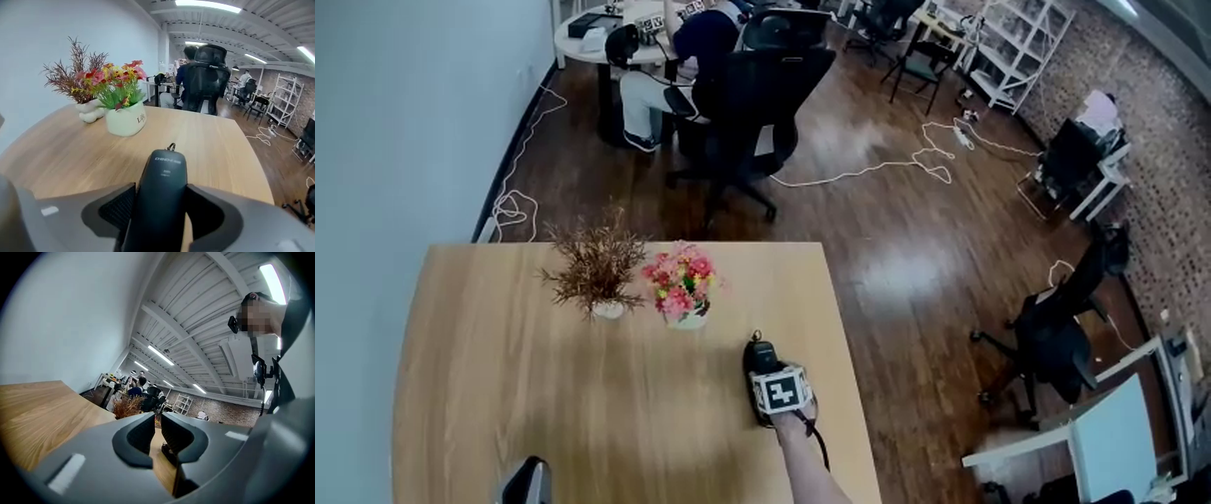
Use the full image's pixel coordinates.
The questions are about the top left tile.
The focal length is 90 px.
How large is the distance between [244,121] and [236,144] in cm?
285.0

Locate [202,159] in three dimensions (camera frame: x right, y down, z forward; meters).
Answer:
(0.101, 0.073, 0.187)

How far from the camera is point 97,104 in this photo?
32.6 cm

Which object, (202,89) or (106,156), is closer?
(106,156)

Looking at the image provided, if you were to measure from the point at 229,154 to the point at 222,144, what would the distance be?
38mm

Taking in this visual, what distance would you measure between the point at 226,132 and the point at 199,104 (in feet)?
2.60

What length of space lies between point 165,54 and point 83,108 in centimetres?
398.7

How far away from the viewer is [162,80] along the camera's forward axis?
1.42 m

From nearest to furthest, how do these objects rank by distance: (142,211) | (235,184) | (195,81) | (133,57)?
(142,211), (235,184), (195,81), (133,57)

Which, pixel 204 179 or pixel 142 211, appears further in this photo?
pixel 204 179

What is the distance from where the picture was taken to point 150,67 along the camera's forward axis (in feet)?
9.63

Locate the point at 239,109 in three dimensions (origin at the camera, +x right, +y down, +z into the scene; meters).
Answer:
(3.099, -0.734, 2.895)

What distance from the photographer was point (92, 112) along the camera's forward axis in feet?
1.04

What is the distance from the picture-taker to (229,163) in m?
0.17

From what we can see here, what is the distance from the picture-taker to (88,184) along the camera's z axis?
134 millimetres

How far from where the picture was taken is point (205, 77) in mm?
830

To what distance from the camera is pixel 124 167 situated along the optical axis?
0.562 feet
